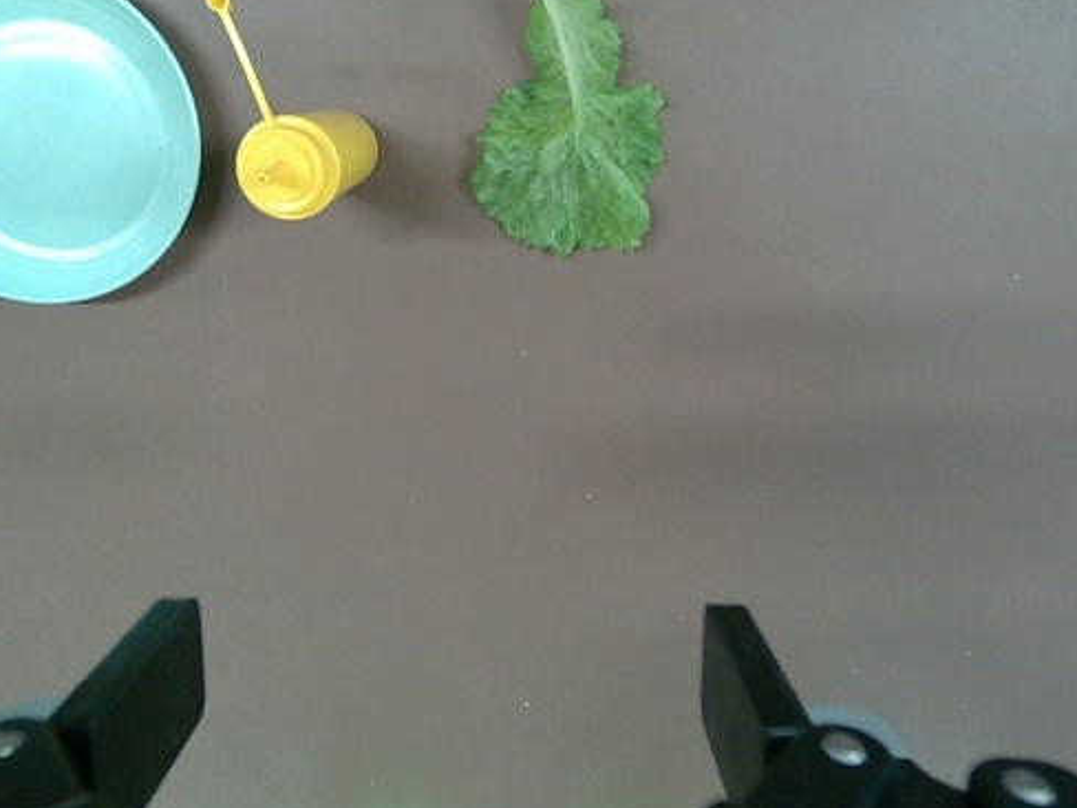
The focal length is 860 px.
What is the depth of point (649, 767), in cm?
63.2
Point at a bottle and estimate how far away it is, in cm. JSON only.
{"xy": [310, 160], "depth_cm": 37.7}
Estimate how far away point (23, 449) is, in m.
0.563
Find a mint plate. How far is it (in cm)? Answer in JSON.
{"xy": [23, 129], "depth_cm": 50.9}
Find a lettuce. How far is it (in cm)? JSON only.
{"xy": [574, 142], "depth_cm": 50.3}
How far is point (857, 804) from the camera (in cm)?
9.4
